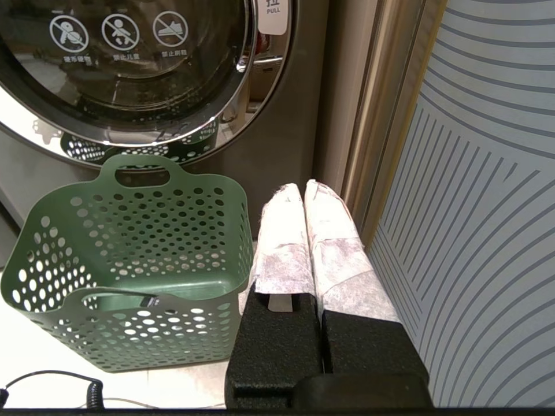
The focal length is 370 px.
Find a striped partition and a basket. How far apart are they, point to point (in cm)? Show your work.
Striped partition: at (525, 201), depth ≈ 23.8 cm
Basket: at (131, 259), depth ≈ 83.3 cm
Offset across the image ≈ 49.0 cm
Depth offset = 83.3 − 23.8 = 59.5 cm
Total distance = √(offset across the image² + depth offset²) = √(49.0² + 59.5²) = 77.1 cm
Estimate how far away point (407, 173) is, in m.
0.379
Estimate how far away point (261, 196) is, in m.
0.877
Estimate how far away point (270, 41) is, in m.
0.606
